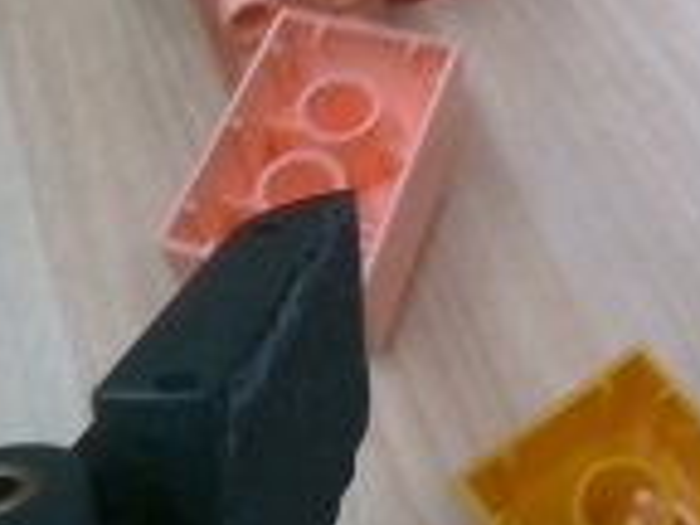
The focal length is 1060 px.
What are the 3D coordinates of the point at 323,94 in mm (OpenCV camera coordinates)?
(-4, -27, 174)

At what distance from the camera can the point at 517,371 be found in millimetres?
167

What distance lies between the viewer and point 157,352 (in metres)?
0.076

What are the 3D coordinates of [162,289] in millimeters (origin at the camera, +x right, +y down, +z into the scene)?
(-29, 4, 185)

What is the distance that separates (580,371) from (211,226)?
0.061m

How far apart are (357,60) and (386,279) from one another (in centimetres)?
4.0

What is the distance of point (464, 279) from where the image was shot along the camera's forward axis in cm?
17.7

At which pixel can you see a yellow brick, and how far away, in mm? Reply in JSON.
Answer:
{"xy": [624, 517], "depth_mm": 143}

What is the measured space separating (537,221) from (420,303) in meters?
0.025

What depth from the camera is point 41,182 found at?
20.1 centimetres

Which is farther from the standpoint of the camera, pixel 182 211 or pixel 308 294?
pixel 182 211

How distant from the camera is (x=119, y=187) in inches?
7.79

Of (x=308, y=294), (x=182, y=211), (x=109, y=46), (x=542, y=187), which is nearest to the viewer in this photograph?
(x=308, y=294)

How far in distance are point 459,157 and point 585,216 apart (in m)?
0.026

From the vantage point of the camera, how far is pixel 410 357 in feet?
0.564

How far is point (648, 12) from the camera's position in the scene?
0.657ft

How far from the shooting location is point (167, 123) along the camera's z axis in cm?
20.4

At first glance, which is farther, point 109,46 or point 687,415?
point 109,46
